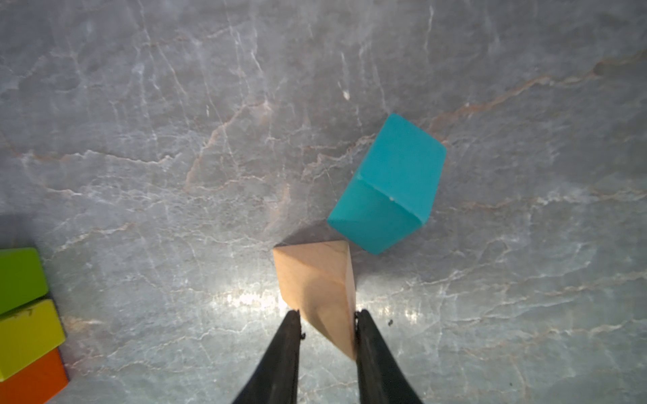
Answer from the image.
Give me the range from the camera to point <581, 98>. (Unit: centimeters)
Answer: 9.4 centimeters, roughly.
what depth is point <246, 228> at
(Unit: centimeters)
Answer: 12.4 centimeters from the camera.
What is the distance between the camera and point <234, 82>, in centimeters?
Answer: Roughly 11.3 centimeters from the viewpoint.
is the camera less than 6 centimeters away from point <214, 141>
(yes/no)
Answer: no
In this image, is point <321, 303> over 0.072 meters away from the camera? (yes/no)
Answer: yes
